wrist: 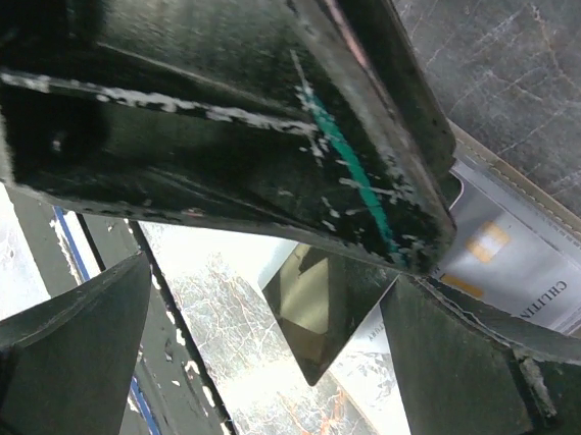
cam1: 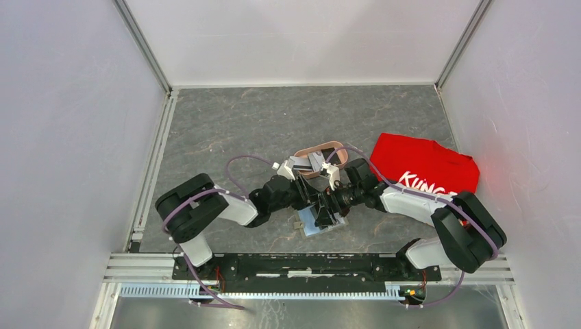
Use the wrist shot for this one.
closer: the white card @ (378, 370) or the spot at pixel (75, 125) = the spot at pixel (75, 125)
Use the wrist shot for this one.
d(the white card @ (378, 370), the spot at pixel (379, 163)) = 0.115 m
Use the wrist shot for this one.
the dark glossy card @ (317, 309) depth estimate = 0.160 m
